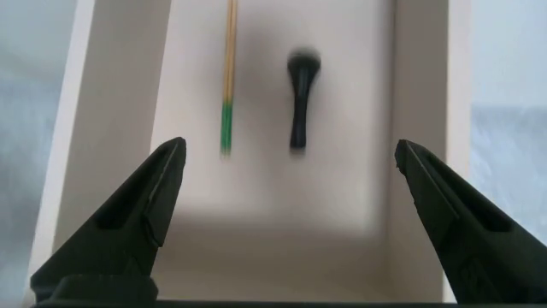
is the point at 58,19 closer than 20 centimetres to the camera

no

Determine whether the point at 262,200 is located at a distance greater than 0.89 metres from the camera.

no

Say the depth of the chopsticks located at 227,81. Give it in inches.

around 16.0 inches

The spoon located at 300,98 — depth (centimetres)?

around 38.9 centimetres

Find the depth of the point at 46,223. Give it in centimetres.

around 24.1 centimetres

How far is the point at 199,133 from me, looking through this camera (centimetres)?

around 40.2 centimetres

